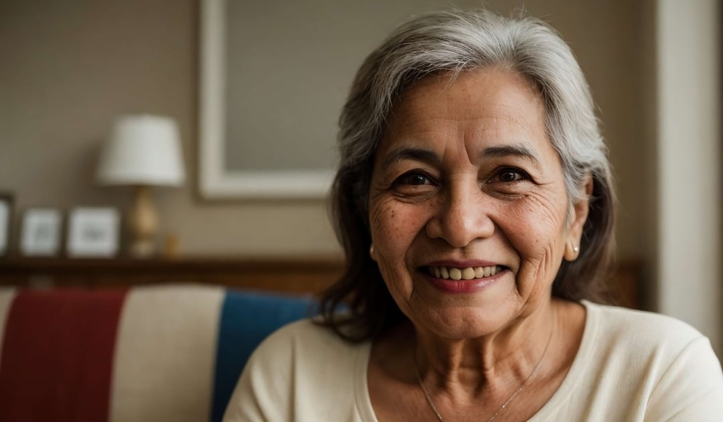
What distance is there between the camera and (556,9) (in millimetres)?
3264

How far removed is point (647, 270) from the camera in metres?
3.01

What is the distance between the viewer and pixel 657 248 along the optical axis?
287 cm

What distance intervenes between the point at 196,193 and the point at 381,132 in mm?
2586

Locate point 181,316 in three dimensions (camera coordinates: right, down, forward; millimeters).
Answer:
(-447, 261, 1613)

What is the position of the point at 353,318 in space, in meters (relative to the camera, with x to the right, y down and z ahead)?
(-0.02, 0.23, 1.42)

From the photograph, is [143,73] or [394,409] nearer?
[394,409]

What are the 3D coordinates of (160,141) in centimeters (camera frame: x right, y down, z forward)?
(-101, -35, 328)

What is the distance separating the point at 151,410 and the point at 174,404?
56 mm

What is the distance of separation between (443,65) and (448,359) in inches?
21.1

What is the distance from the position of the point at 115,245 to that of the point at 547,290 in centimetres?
288

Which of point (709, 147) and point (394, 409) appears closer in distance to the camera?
point (394, 409)

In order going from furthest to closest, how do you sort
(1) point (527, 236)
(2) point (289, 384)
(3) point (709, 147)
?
(3) point (709, 147)
(2) point (289, 384)
(1) point (527, 236)

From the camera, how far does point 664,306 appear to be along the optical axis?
2.79 meters

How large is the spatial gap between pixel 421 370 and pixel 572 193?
1.45 feet

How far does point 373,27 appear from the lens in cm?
340

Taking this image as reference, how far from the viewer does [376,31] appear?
340 centimetres

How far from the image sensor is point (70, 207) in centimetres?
369

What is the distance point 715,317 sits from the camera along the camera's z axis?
2729 millimetres

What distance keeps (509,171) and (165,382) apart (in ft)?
3.17

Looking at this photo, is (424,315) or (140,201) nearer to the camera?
(424,315)

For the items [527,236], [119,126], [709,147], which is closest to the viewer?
[527,236]

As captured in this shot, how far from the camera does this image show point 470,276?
108 cm
